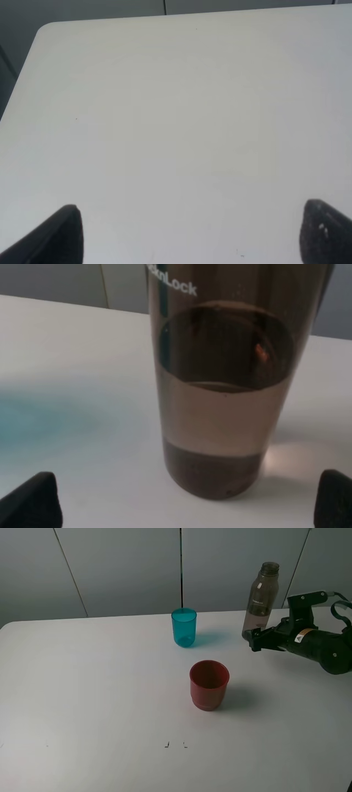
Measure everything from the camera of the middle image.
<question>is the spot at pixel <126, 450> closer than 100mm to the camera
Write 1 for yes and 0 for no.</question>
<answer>0</answer>
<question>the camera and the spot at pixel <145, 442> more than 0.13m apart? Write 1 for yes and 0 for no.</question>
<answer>1</answer>
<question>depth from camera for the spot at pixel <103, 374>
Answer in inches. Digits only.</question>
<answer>12</answer>
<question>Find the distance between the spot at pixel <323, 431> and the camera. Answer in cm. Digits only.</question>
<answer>25</answer>
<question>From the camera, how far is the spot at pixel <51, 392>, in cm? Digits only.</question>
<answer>28</answer>
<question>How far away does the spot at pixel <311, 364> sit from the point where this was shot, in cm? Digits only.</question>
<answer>31</answer>
